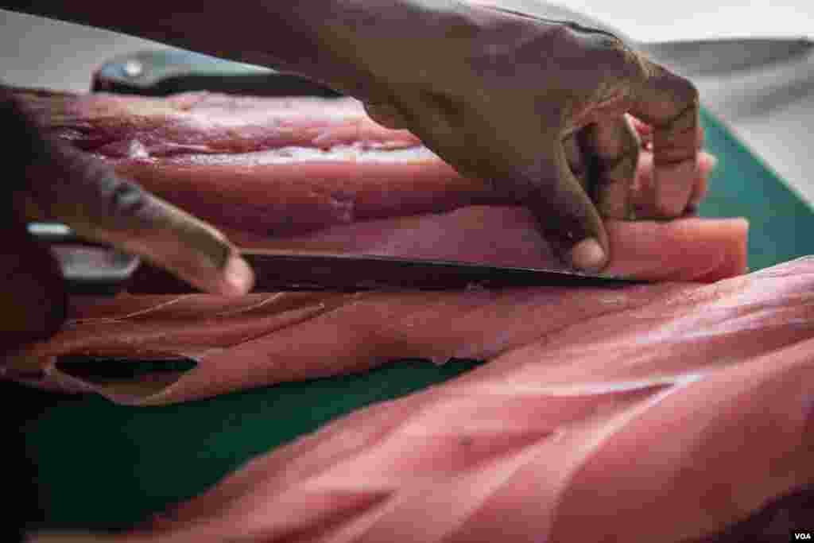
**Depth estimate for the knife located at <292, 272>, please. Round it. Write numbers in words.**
Thirty-seven centimetres.

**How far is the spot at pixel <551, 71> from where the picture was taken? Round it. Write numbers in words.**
Thirty-seven centimetres.

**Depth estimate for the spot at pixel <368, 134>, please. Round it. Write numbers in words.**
Forty-four centimetres.

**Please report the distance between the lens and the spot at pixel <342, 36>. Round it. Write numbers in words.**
Thirty-five centimetres.

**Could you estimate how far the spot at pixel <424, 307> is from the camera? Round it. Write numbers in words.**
Thirty-eight centimetres.

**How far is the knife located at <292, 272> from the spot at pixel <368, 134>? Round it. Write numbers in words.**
Ten centimetres.

